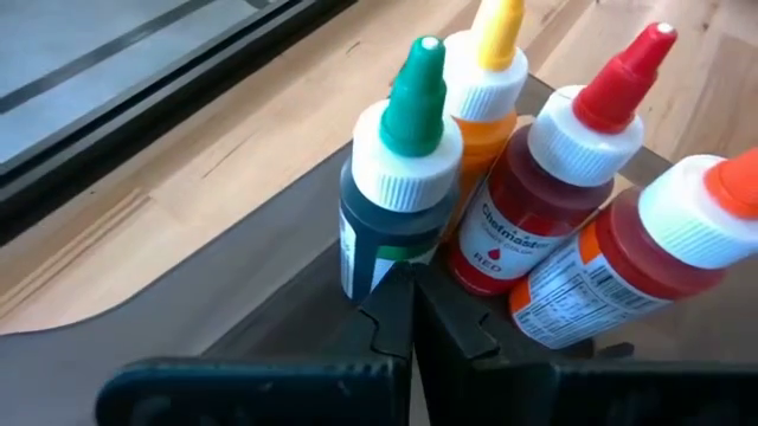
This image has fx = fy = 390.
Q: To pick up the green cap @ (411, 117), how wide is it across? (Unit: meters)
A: 0.012m
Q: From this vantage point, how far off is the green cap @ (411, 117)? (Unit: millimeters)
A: 85mm
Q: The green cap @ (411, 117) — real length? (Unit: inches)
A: 1.0in
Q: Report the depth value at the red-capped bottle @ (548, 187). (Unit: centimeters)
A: 11.5cm
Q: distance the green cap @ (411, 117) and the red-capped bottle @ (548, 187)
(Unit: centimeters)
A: 5.4cm
